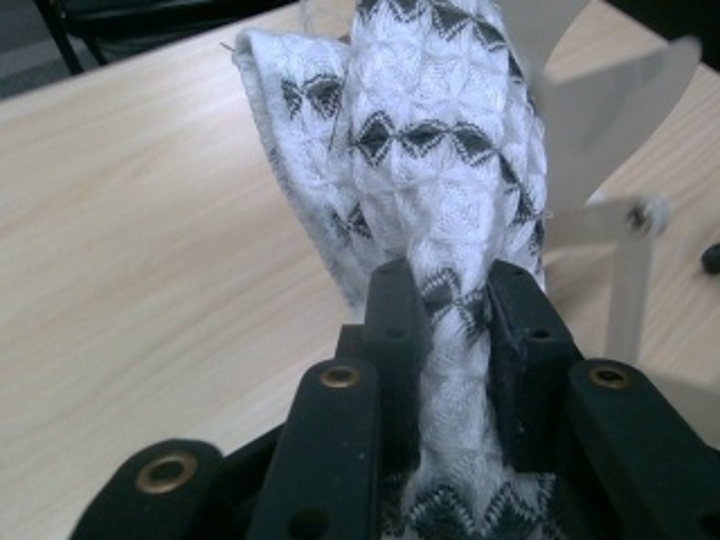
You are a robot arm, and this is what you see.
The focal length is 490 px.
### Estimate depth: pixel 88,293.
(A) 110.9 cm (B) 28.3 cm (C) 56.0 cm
(B) 28.3 cm

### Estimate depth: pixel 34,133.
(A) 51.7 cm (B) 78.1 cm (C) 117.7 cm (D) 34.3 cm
(D) 34.3 cm

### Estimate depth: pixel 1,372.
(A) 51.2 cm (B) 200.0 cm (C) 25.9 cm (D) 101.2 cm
(C) 25.9 cm

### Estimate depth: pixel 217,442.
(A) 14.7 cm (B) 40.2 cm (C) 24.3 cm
(C) 24.3 cm

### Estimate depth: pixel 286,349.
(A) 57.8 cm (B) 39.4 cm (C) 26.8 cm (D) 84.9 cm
(C) 26.8 cm

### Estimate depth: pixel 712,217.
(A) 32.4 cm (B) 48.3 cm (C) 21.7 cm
(A) 32.4 cm

